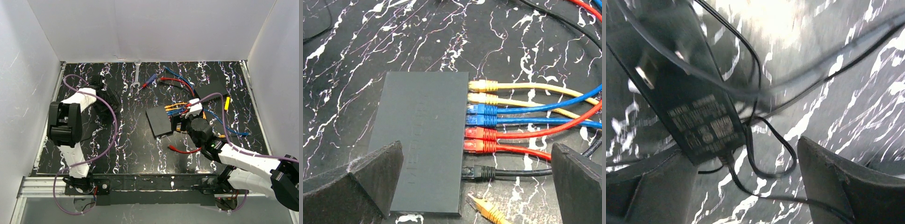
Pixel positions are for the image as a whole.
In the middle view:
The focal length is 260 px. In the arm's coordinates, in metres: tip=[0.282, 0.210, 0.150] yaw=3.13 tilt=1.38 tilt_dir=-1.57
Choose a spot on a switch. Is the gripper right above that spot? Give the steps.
Switch: at (419, 133)
Where the gripper would land: (487, 199)
Error right in the picture ~ -0.070 m
Error up in the picture ~ 0.063 m
Picture right, in the arm's axes = (cos(yaw), sin(yaw)) = (cos(3.13), sin(3.13)) = (-1.000, 0.012)
Picture up, in the arm's axes = (-sin(yaw), cos(yaw)) = (-0.012, -1.000)
Move = error right * picture right + error up * picture up = -0.070 * (-1.000, 0.012) + 0.063 * (-0.012, -1.000) = (0.069, -0.064) m
New position = tip + move = (0.282, 0.210) + (0.069, -0.064) = (0.351, 0.146) m
Length of the move = sqrt(0.069**2 + (-0.064)**2) = 0.094 m
Lined up (within 0.02 m)? 0.094 >= 0.02, so no
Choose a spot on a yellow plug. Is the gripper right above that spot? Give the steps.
Yellow plug: at (481, 203)
Where the gripper would land: (487, 199)
Error right in the picture ~ -0.006 m
Error up in the picture ~ -0.006 m
Picture right, in the arm's axes = (cos(yaw), sin(yaw)) = (cos(3.13), sin(3.13)) = (-1.000, 0.012)
Picture up, in the arm's axes = (-sin(yaw), cos(yaw)) = (-0.012, -1.000)
Move = error right * picture right + error up * picture up = -0.006 * (-1.000, 0.012) + (-0.006) * (-0.012, -1.000) = (0.006, 0.006) m
New position = tip + move = (0.282, 0.210) + (0.006, 0.006) = (0.288, 0.216) m
Length of the move = sqrt(0.006**2 + 0.006**2) = 0.008 m
Lined up (within 0.02 m)? 0.008 < 0.02, so yes
